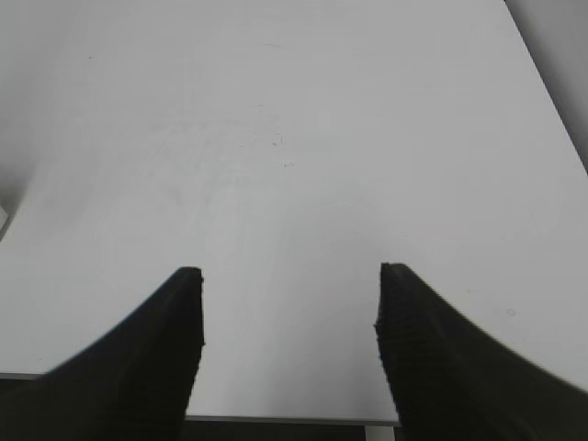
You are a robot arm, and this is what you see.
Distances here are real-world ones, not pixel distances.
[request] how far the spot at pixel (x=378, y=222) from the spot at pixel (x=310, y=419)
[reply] Around 18.0 cm.
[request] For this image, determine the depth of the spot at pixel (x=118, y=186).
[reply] Estimated at 44.0 cm.
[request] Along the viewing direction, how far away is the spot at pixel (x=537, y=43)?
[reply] It's 59.4 cm away.
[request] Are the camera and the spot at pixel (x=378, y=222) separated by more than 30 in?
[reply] no
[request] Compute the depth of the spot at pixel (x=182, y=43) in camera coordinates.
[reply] It's about 57.9 cm away.
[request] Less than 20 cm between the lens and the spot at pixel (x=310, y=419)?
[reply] no
